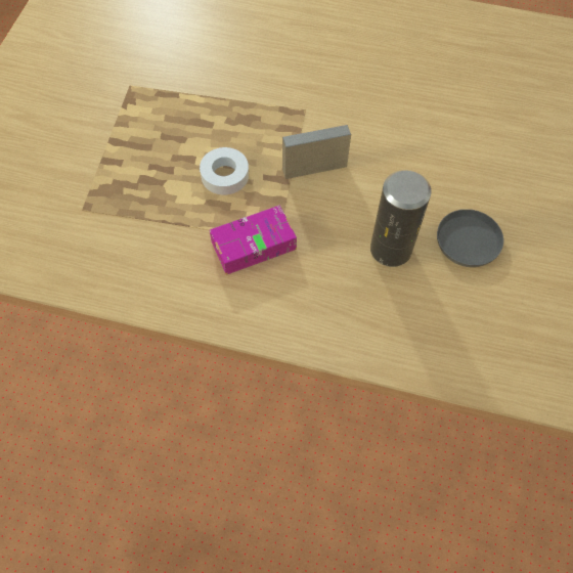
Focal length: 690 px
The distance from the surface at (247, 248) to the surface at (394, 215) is 19 cm.
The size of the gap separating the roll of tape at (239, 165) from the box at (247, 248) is 6 cm.
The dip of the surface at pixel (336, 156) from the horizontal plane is 90 deg.
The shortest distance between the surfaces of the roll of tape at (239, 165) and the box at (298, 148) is 5 cm.
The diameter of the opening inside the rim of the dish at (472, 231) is 8 cm.
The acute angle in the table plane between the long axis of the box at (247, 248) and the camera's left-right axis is 23 deg.
